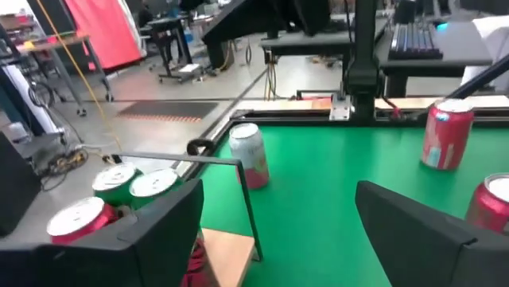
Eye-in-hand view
Suppose the robot is aiming for the red cola can at pixel (488, 208) but is positioned above the green Sprite can at pixel (160, 182) by mistake. To fix this, should it move left or right?

right

If someone who confuses left with right were asked to point at the object on the left here, which would they point at, the red cola can at pixel (488, 208) or the green Sprite can at pixel (160, 182)?

the red cola can

